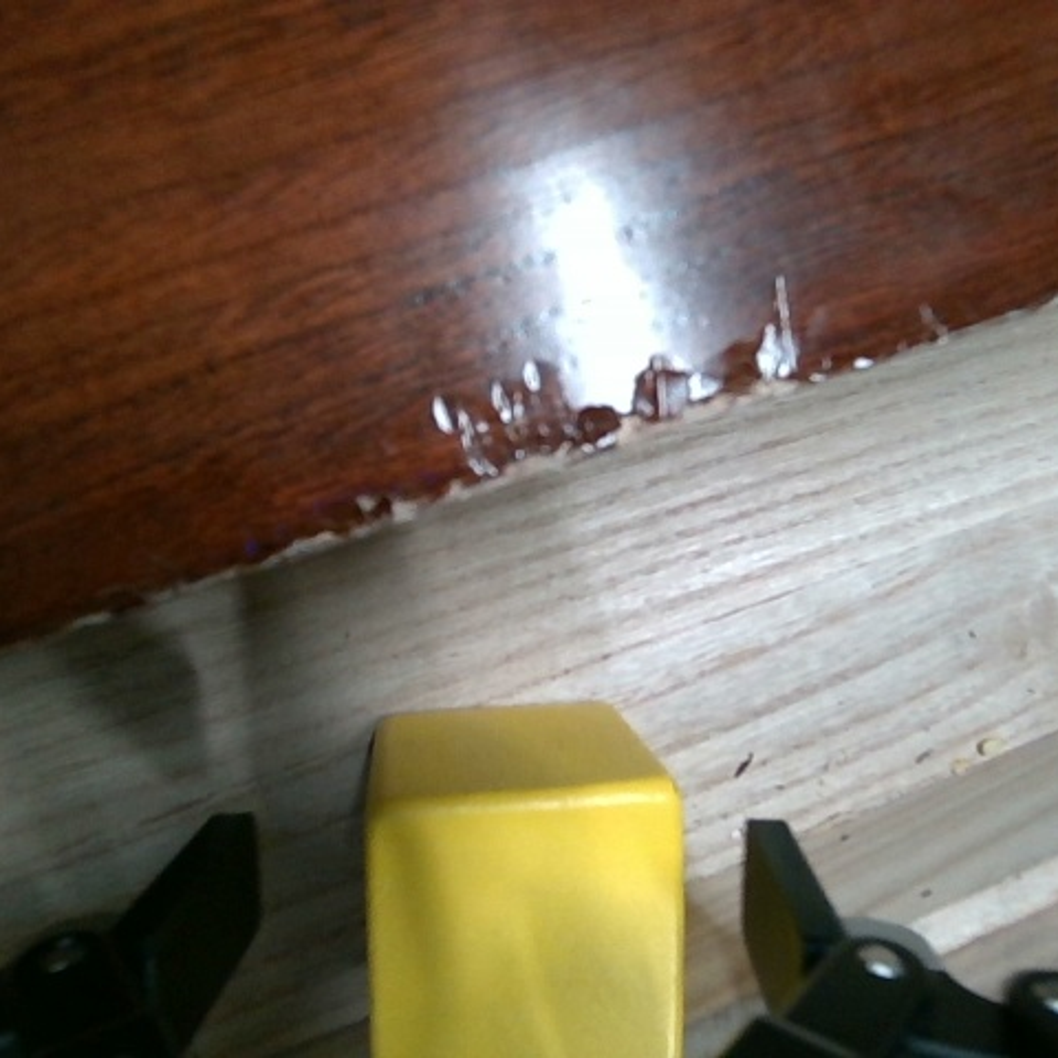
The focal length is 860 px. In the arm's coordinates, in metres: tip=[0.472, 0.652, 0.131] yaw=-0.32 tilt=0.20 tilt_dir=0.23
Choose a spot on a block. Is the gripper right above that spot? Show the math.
Block: at (521, 895)
Where the gripper would land: (509, 842)
Gap right in the picture ≈ -0.003 m
Gap up in the picture ≈ 0.005 m (measured in the arm's xy plane; from this camera angle, the point appears below the landing spot)
Picture right, in the arm's axes = (cos(yaw), sin(yaw)) = (cos(-0.32), sin(-0.32)) = (0.949, -0.315)
Picture up, in the arm's axes = (-sin(yaw), cos(yaw)) = (0.315, 0.949)
Move = gap right × picture right + gap up × picture up = -0.003 × (0.949, -0.315) + 0.005 × (0.315, 0.949) = (-0.001, 0.006) m
Target = tip + move = (0.472, 0.652) + (-0.001, 0.006) = (0.471, 0.658) m
Length of the move = √((-0.001)² + 0.006²) = 0.006 m
Lined up (within 0.02 m)? 0.006 < 0.02, so yes
